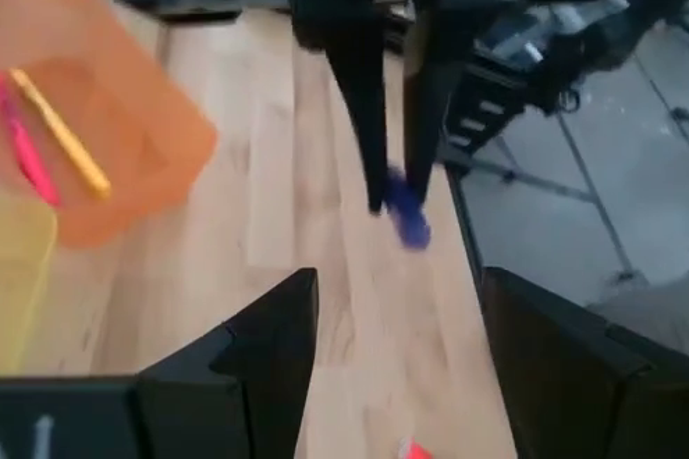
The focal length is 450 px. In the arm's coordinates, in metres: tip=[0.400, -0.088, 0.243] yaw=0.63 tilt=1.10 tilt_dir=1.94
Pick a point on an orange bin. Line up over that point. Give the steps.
Orange bin: at (68, 113)
Where the gripper would land: below the picture
Gap right in the picture: about -0.165 m
Gap up in the picture: about 0.239 m
Picture right, in the arm's axes = (cos(yaw), sin(yaw)) = (cos(0.63), sin(0.63)) = (0.808, 0.589)
Picture up, in the arm's axes = (-sin(yaw), cos(yaw)) = (-0.589, 0.808)
Move = gap right * picture right + gap up * picture up = -0.165 * (0.808, 0.589) + 0.239 * (-0.589, 0.808) = (-0.274, 0.096) m
New position = tip + move = (0.400, -0.088) + (-0.274, 0.096) = (0.126, 0.008) m
Distance to move = sqrt((-0.274)^2 + 0.096^2) = 0.290 m
Already lined up (within 0.02 m)? 0.290 >= 0.02, so no
